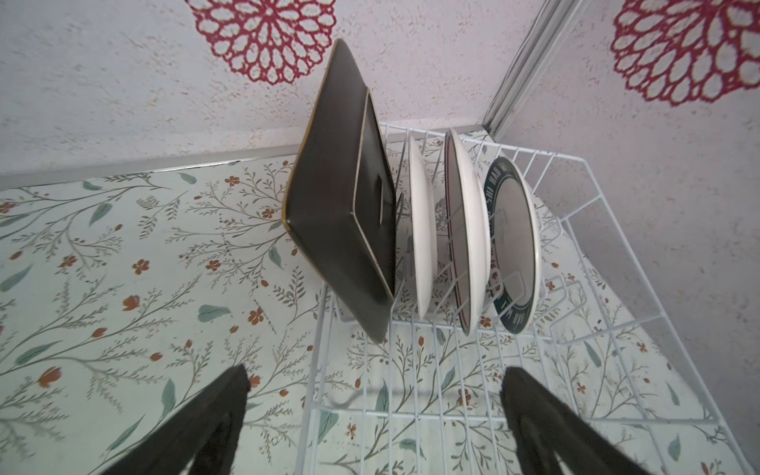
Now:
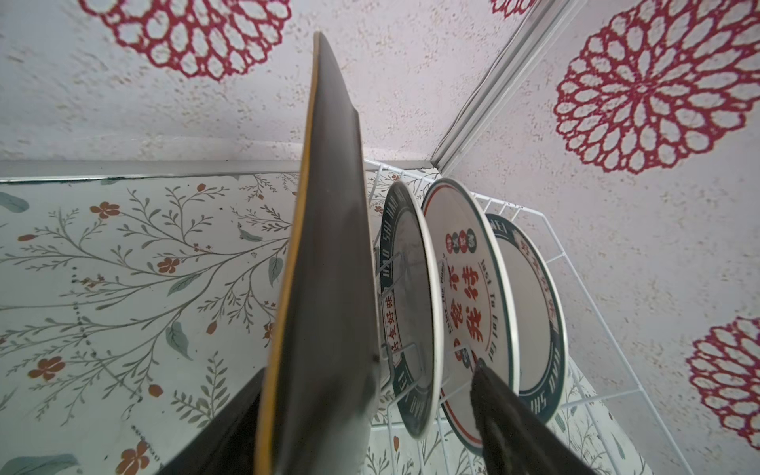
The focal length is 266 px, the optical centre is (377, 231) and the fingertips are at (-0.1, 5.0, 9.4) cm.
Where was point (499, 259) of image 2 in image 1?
[466, 193]
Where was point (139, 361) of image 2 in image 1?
[255, 267]
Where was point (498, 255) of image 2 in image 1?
[465, 189]
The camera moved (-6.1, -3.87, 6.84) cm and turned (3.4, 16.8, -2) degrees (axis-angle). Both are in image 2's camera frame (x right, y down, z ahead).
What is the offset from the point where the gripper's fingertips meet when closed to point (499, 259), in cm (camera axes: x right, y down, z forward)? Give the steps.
In image 1: (466, 193)
Lens distortion: small
With the camera's turn undone = (466, 193) rotated by (-3.4, -16.8, 2) degrees = (386, 212)
Disparity in x = 386 - 499 = -113 px
Pixels from centre = 386 - 377 = 9 px
Depth = (focal length × move right - pixels from centre × move ahead) / disparity = (266 × (-6.1) - 9 × 6.84) / (-113) = (-1622.6 - 61.56) / (-113) = -1684.16 / (-113) = 14.9 cm
Right of the camera = (x - centre x) × depth / focal length = (499 - 377) × 14.9 / 266 = 6.8 cm
Down from the camera = (y - centre y) × depth / focal length = (259 - 231) × 14.9 / 266 = 1.6 cm
From the fingertips = (right, down, depth) - fingertips = (6.8, 1.6, 14.9) - (-0.1, 5.0, 9.4) = (6.9, -3.4, 5.5) cm
Would the fingertips close on that exact spot? no
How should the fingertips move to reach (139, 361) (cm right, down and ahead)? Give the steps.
In image 1: (255, 267)
Lens distortion: small
With the camera's turn undone = (255, 267) rotated by (-3.4, -16.8, 2) degrees = (138, 286)
Disparity in y = 286 - 361 = -75 px
Pixels from centre = 286 - 231 = 55 px
Depth = (focal length × move down - pixels from centre × move ahead) / disparity = (266 × (-3.87) - 55 × 6.84) / (-75) = (-1029.42 - 376.2) / (-75) = -1405.62 / (-75) = 18.7 cm
Right of the camera ≈ -16.7 cm
Down from the camera ≈ 8.6 cm
From the fingertips = (right, down, depth) - fingertips = (-16.7, 8.6, 18.7) - (-0.1, 5.0, 9.4) = (-16.6, 3.6, 9.3) cm
Would the fingertips close on that exact spot? no
